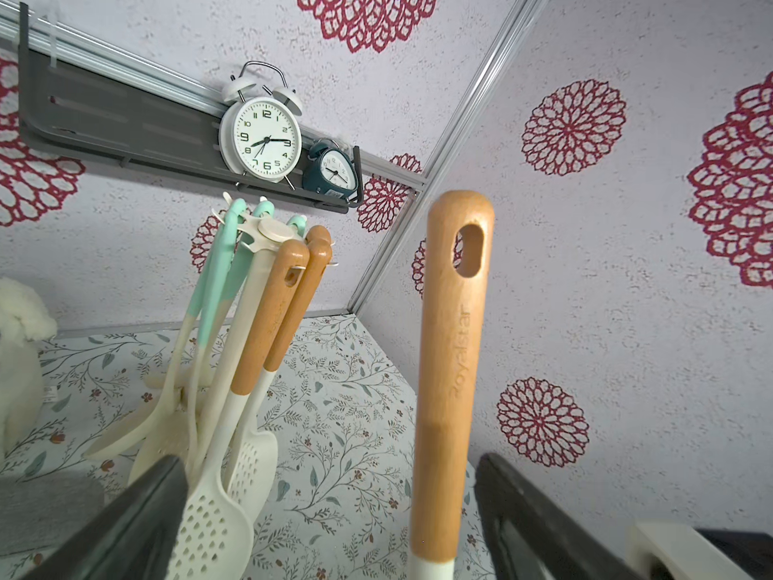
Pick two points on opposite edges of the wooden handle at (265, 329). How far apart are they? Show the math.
Real span ~ 12.5 cm
Edges: (242, 395), (298, 240)
Span in pixels = sqrt((298 - 242)**2 + (395 - 240)**2) = 165 px
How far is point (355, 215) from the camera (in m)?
0.801
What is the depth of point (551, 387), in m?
0.679
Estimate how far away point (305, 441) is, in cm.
58.3
